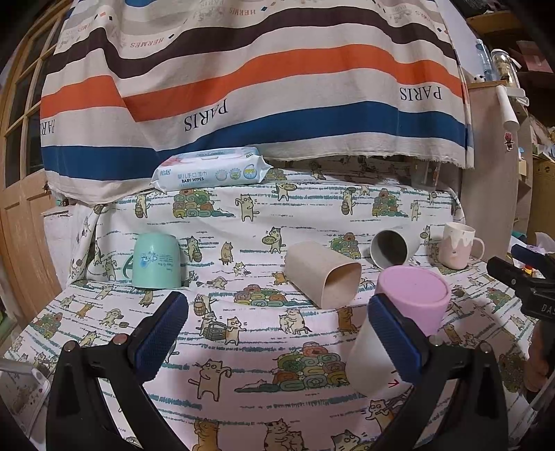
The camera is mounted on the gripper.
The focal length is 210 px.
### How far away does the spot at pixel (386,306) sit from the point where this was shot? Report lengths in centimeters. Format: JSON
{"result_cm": 9.2}

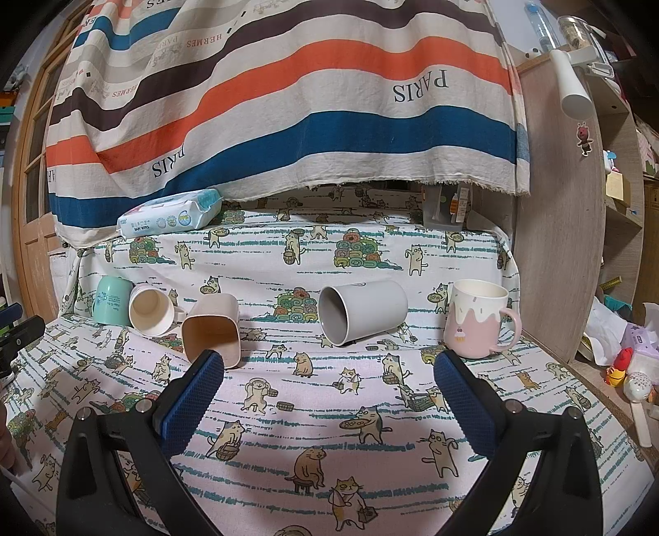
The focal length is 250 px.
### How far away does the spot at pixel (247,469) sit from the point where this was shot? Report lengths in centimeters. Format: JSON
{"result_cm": 14.6}

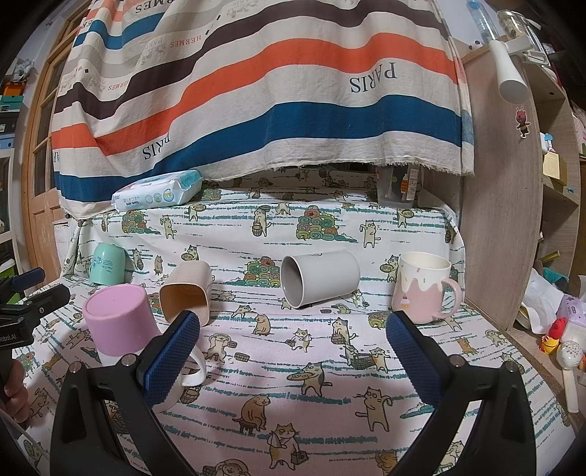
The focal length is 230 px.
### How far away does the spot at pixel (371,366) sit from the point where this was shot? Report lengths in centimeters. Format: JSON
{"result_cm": 21.2}

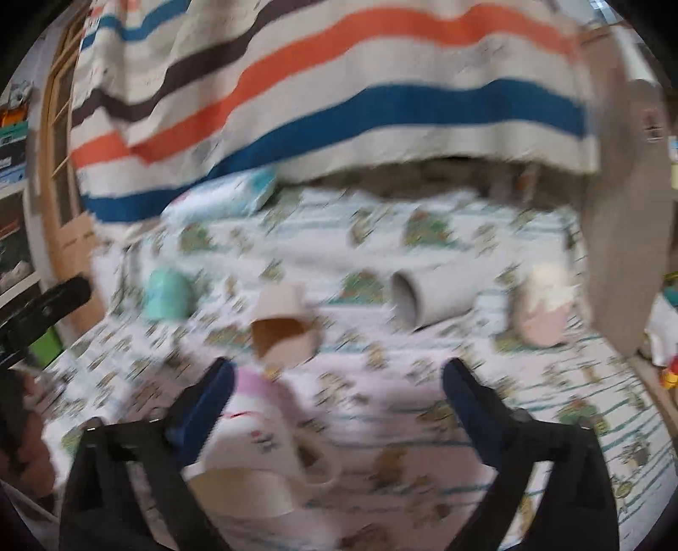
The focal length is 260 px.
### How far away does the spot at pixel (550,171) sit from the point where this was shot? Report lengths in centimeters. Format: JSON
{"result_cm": 34.4}

